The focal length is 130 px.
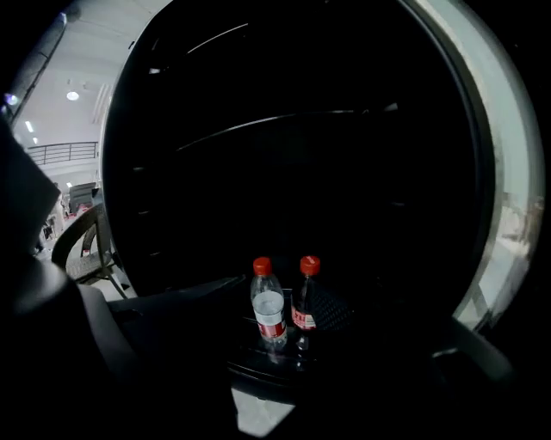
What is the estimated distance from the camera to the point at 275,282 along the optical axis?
228 mm

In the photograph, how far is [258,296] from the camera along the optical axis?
8.59 inches

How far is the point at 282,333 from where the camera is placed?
0.797 ft

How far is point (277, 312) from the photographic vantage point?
0.724 ft

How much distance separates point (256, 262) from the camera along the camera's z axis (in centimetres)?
21.6

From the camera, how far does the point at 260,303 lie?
21.8 cm

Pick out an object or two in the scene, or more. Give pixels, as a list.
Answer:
- dark soda bottle (306, 305)
- clear water bottle (269, 312)

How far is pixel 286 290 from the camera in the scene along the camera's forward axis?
0.408 m

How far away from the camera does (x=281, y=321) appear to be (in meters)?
0.231
